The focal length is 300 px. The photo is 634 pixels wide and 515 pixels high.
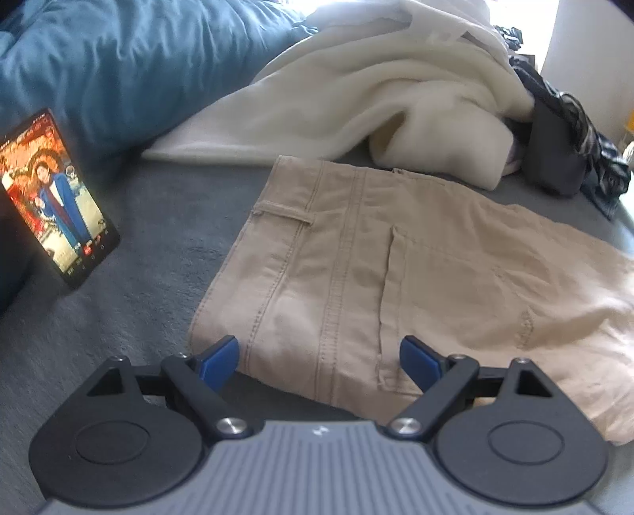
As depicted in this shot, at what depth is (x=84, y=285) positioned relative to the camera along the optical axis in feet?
0.63

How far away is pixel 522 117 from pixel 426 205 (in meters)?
0.25

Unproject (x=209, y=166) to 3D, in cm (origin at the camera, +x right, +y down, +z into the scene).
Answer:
(-11.8, -11.2, 29.1)

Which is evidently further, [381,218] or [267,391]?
[381,218]

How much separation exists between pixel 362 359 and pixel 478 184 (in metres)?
0.26

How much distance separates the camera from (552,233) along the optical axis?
0.23m

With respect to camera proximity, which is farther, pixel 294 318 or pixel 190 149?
pixel 190 149

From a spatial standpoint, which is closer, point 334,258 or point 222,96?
point 334,258

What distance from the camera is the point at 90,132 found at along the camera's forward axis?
20.2cm

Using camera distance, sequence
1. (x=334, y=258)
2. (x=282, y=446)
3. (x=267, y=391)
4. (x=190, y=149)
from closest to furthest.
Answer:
(x=282, y=446) < (x=267, y=391) < (x=334, y=258) < (x=190, y=149)

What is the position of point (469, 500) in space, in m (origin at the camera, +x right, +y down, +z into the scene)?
(0.026, 0.040, 0.034)

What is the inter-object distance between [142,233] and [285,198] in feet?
0.44

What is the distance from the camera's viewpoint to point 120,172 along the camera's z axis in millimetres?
286

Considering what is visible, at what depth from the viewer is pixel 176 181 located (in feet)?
0.90

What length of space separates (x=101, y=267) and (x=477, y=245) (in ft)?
1.04

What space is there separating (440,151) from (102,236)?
34.6 cm

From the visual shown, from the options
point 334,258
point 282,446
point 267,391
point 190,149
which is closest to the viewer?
point 282,446

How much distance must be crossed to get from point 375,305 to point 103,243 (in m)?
0.23

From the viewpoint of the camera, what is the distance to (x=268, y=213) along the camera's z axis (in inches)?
8.32

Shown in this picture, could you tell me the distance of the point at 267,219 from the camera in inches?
8.26

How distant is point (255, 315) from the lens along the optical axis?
16.1 cm

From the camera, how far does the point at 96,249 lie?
20.8 cm

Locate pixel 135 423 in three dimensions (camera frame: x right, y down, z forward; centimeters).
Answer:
(-4.2, 3.5, 5.1)
